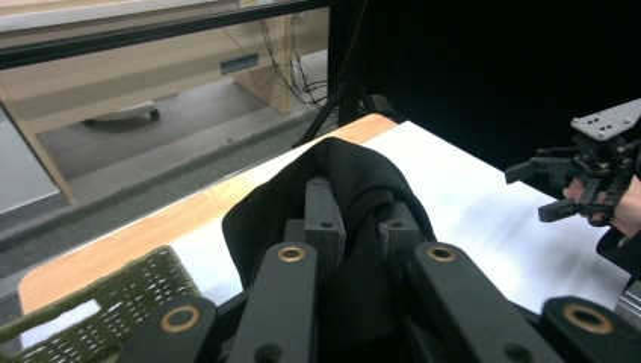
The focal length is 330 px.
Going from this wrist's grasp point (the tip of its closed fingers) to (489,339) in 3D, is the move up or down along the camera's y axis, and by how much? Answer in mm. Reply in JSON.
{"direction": "down", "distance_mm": 16}

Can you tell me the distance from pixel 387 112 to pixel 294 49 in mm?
609

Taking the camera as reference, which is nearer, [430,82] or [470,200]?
[470,200]

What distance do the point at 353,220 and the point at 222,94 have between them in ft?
7.490

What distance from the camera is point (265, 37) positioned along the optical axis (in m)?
1.652

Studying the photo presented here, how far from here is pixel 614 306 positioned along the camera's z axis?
46.8 centimetres

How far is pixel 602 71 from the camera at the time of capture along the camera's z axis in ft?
3.295

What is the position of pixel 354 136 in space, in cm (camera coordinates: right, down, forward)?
(8.1, -10.8, 78.6)

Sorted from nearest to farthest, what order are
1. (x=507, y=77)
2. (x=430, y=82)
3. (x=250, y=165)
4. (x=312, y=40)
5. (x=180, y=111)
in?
(x=507, y=77) < (x=430, y=82) < (x=250, y=165) < (x=312, y=40) < (x=180, y=111)

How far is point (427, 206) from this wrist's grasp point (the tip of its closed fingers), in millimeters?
523

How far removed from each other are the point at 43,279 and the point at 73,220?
1077 mm

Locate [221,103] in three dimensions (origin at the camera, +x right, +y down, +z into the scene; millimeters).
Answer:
(-636, -502, 2104)

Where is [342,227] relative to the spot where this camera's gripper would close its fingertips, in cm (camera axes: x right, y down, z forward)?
(-0.4, 0.5, -2.4)

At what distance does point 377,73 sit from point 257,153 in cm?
75.8

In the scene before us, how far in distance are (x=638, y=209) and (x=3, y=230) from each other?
189.3cm

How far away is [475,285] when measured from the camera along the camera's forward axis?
6.1 centimetres

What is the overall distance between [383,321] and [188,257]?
486mm

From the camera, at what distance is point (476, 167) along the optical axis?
0.692 m

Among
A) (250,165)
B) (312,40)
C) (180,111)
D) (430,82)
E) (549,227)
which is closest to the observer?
(549,227)

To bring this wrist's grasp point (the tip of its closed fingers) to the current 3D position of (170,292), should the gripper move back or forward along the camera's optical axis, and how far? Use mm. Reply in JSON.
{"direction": "forward", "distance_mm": 294}

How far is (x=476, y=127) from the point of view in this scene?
1.416 m

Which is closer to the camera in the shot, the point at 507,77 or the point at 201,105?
the point at 507,77

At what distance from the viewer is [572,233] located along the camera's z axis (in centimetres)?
56.5

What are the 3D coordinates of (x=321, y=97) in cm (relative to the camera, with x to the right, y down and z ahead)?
(0.5, -54.1, 210.8)

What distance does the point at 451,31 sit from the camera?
1320mm

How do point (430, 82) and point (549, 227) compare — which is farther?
point (430, 82)

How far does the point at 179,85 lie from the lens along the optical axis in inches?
59.55
